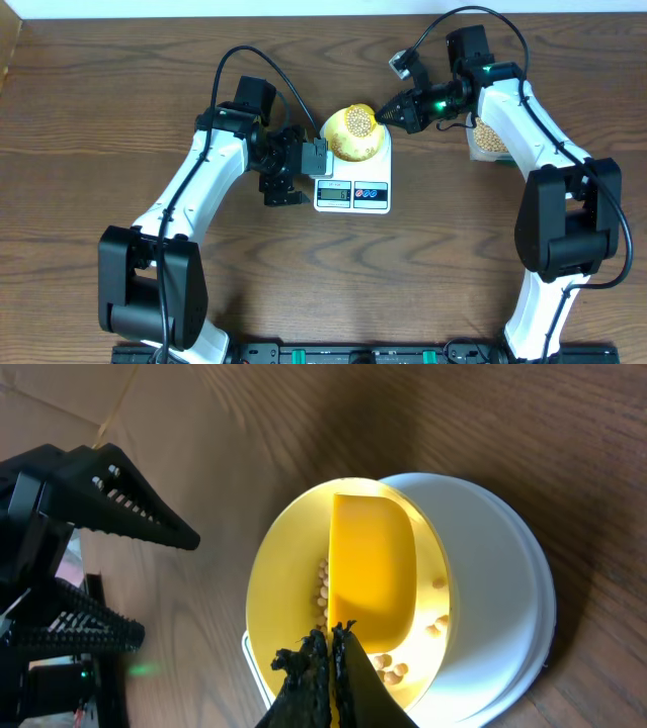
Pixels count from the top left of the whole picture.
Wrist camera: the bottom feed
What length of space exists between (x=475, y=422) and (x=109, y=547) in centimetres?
61.0

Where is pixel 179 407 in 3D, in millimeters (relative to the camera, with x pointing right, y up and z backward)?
(-226, 218, -522)

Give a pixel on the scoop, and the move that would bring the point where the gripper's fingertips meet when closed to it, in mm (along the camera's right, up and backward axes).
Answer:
[368, 575], offset (17, 24, -19)

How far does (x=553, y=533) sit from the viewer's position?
0.18m

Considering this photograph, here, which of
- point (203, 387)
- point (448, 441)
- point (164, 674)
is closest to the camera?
point (448, 441)

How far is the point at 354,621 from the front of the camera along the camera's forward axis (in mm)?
103

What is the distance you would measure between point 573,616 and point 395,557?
4.51 inches

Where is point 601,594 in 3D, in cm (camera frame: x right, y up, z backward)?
(13.7, -2.4, -15.9)

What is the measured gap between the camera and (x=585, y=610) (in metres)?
0.16

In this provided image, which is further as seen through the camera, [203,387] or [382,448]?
[203,387]

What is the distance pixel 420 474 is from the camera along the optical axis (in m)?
0.19

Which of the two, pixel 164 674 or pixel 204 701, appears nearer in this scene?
pixel 204 701

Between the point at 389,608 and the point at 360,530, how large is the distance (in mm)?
29

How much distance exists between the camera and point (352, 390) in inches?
11.49

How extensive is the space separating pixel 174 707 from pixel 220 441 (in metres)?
0.32

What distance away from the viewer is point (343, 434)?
28.7 centimetres

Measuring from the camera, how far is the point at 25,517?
0.496 feet

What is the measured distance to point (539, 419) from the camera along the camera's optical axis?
0.631ft
